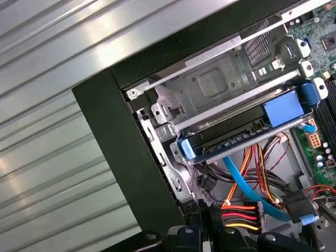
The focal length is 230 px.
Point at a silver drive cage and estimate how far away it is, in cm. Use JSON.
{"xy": [214, 87], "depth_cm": 33.5}
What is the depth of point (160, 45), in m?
0.166
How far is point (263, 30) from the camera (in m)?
0.166
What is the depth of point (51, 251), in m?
0.389
